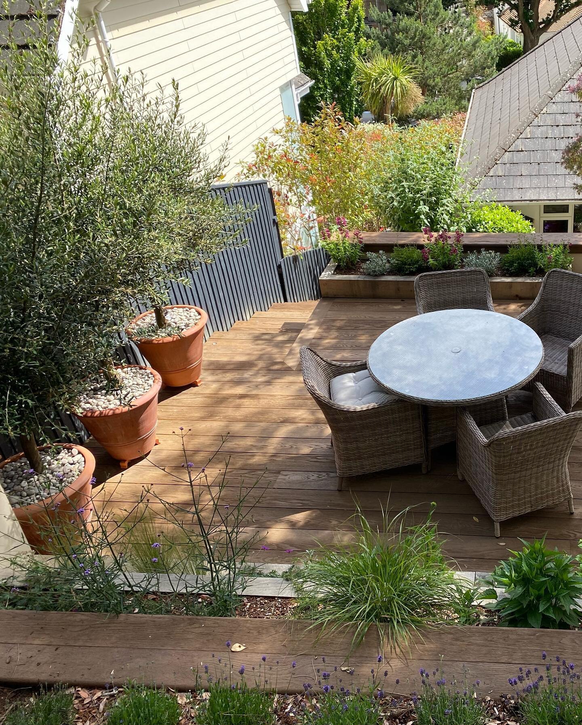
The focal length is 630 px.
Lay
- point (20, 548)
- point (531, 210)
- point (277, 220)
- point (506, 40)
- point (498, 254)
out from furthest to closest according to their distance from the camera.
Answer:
point (506, 40), point (531, 210), point (277, 220), point (498, 254), point (20, 548)

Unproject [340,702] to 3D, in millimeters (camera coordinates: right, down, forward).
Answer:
(167, 1147, 2131)

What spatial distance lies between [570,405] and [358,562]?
2.50 meters

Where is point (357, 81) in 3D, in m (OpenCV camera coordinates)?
(2.49, -10.44, 23.48)

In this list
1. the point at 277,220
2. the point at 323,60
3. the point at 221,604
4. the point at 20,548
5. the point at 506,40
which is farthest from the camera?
the point at 506,40

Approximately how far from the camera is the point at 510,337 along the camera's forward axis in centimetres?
446

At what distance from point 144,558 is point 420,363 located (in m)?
2.24

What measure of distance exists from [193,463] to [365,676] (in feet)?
8.87

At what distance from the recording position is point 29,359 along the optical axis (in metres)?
3.43

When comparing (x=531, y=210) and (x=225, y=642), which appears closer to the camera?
(x=225, y=642)

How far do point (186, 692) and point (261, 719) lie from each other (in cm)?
33

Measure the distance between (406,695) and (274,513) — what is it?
2037 millimetres

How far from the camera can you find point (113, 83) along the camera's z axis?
6715 mm

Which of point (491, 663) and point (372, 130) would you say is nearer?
point (491, 663)

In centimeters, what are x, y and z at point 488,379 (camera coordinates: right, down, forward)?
(127, 11, 405)

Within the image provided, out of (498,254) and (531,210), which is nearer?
(498,254)

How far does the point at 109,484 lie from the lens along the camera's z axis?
462 centimetres

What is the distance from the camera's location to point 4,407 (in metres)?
3.42

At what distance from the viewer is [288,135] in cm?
1130

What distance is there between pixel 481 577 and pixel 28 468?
2830 mm

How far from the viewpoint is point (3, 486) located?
3.88 m

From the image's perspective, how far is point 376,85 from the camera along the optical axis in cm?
2273

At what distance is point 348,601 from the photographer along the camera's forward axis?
8.59 ft
